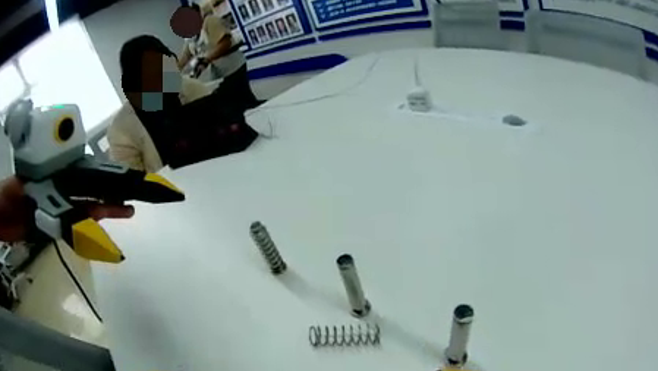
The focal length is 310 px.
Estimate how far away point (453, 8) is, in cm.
136.4
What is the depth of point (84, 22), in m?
2.659
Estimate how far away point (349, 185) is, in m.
0.375
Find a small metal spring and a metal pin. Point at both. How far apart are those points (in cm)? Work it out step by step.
Small metal spring: pixel (323, 336), depth: about 22.8 cm
Metal pin: pixel (346, 263), depth: about 20.3 cm
Gap in the image plane: about 6.1 cm
Depth gap = 22.8 - 20.3 = 2.5 cm
Straight-line distance = sqrt(gap in the image plane^2 + depth gap^2) = sqrt(6.1^2 + 2.5^2) = 6.6 cm
